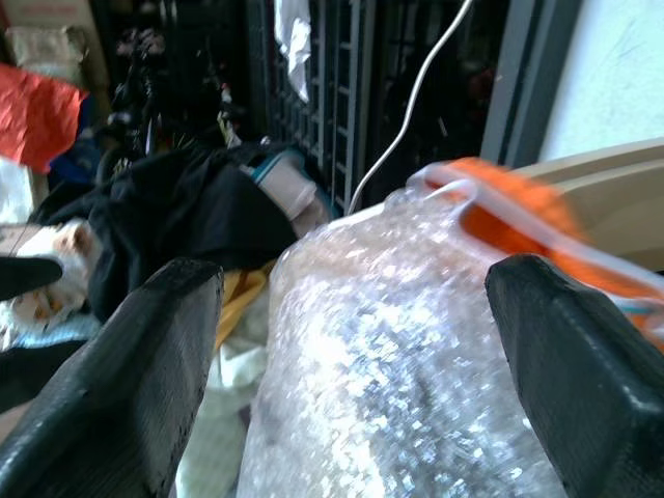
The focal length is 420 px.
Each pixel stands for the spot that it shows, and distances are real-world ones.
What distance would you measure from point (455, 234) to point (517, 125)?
2.020ft

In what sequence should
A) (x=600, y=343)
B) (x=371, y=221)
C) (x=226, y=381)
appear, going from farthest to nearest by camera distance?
(x=226, y=381) > (x=371, y=221) > (x=600, y=343)

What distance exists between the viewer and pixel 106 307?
420 mm

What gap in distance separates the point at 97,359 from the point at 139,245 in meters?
0.386

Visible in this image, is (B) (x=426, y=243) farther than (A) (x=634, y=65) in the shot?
No

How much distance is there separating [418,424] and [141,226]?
35.8 centimetres

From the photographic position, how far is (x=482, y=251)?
0.635ft

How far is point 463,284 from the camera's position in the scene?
0.181 m

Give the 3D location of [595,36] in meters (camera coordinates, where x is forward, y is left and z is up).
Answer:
(0.641, -0.401, 0.317)

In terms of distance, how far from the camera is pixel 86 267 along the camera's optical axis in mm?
499

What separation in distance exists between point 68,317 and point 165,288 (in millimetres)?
495

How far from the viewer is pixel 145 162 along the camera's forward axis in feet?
1.457

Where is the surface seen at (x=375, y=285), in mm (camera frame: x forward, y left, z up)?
(207, -21, -20)

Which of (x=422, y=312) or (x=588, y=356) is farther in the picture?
(x=422, y=312)

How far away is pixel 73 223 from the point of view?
1.660 ft

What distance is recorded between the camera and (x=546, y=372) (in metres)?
0.076

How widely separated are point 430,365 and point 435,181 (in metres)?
0.129

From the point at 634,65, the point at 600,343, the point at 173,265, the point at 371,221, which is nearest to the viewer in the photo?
the point at 600,343

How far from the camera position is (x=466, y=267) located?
18.9 centimetres

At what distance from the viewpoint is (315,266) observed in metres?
0.251

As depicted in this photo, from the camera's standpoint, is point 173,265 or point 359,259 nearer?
point 173,265

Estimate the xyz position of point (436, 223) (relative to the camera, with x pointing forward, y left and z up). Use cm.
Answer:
(22.5, -5.5, 1.1)

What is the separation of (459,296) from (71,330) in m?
0.465
